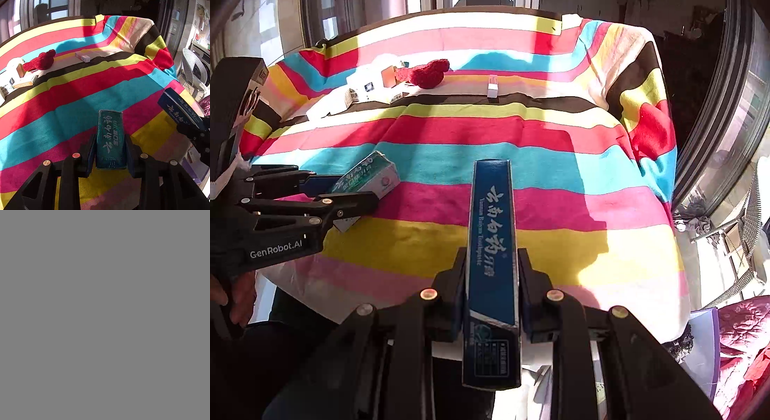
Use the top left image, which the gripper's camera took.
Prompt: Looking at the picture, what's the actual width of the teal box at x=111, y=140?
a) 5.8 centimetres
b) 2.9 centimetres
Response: b)

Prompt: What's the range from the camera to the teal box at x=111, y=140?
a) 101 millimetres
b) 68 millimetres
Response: a)

